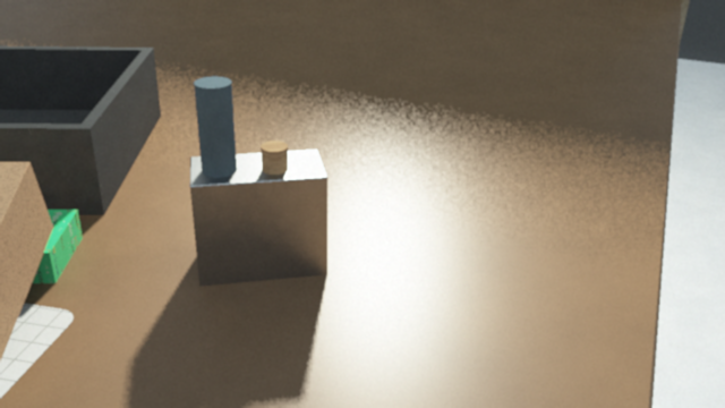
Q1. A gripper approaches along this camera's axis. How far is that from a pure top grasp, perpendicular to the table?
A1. Roughly 62°.

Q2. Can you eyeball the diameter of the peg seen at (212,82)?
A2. Roughly 1.9 centimeters.

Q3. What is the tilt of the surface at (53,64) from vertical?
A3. Roughly 0°.

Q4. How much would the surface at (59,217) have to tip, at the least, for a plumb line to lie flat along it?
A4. Roughly 90°.

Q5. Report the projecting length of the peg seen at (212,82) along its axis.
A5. Roughly 4.9 centimeters.

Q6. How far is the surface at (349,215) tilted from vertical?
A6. Roughly 90°.

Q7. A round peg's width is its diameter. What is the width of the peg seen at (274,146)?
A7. Roughly 1.4 centimeters.

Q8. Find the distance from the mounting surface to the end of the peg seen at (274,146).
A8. Roughly 1.3 centimeters.

